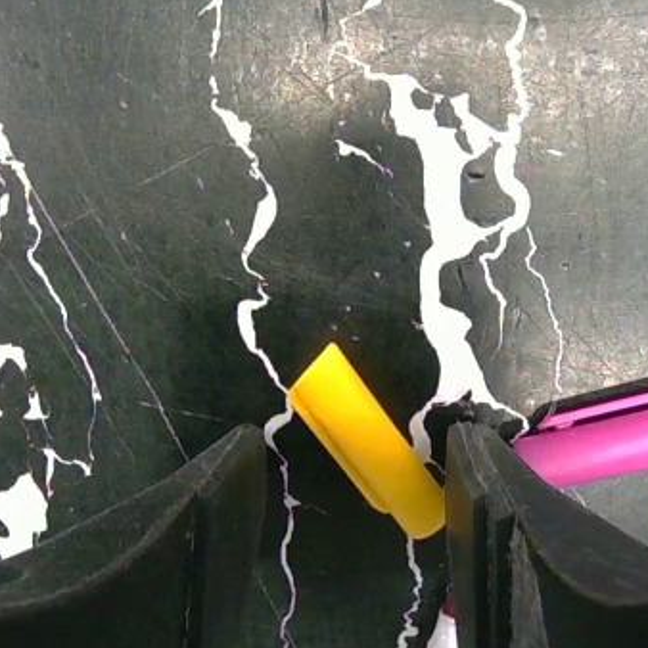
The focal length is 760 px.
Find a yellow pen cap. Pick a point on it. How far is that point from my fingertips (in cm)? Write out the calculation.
Where the fingertips would meet: at (353, 439), depth ≈ 14.9 cm
Yellow pen cap: at (340, 409), depth ≈ 14.2 cm
Ahead = object depth − fingertip depth = 14.2 − 14.9 = -0.7 cm
Right of the fingertips ≈ -0.2 cm
Down from the fingertips ≈ -0.6 cm
Straight-line distance = √(ahead² + right² + down²) = √((-0.7)² + (-0.2)² + (-0.6)²) = 0.9 cm
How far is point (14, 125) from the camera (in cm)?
13.6
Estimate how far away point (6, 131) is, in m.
0.136
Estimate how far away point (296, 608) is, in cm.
16.3
